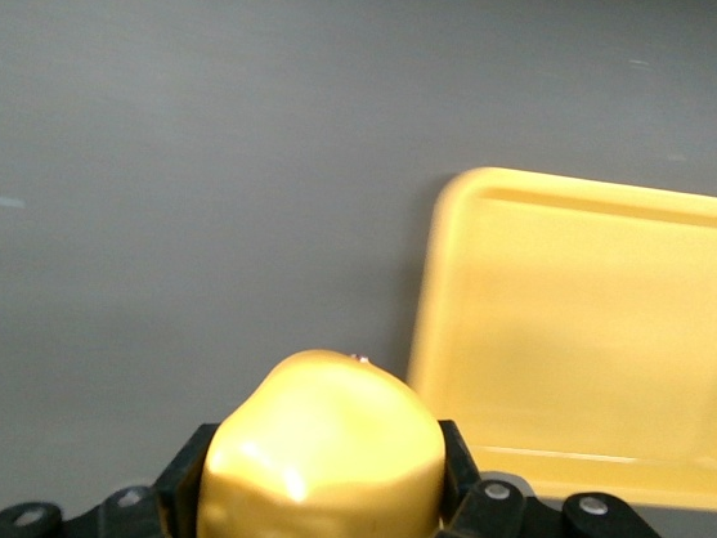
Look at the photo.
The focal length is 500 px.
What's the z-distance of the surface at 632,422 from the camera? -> 43.0 centimeters
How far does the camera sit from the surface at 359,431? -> 12.4 centimeters
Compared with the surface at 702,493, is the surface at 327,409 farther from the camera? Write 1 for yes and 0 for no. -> 0
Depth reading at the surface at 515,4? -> 36.0 centimeters
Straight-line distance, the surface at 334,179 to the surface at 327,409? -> 27.3 centimeters
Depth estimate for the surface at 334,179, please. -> 38.0 centimeters
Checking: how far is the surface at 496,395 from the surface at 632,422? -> 12.7 centimeters
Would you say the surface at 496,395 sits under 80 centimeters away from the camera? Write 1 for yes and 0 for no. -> 1
